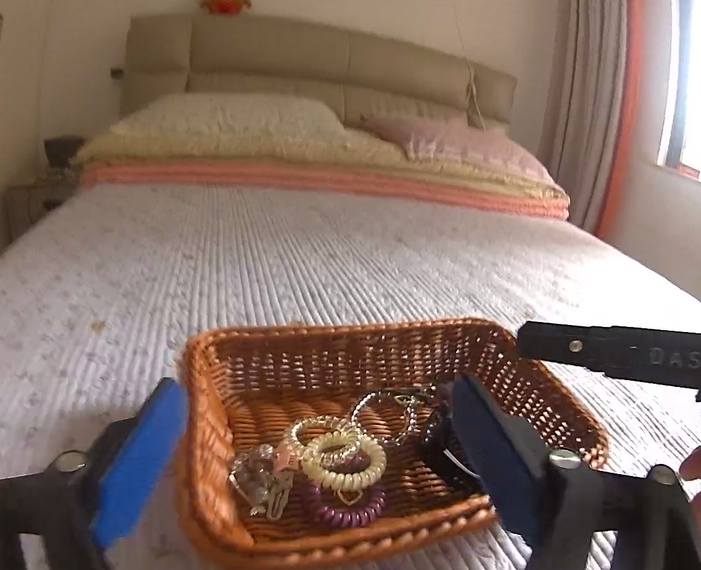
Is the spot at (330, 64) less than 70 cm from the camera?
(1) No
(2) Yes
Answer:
(1)
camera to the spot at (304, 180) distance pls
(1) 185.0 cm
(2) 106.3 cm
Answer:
(2)
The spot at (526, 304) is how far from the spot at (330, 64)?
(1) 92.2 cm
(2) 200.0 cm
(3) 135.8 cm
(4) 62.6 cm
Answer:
(3)
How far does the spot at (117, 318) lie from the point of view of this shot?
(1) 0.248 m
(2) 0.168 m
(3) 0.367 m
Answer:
(3)
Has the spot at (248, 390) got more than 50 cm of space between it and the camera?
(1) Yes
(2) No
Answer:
(2)
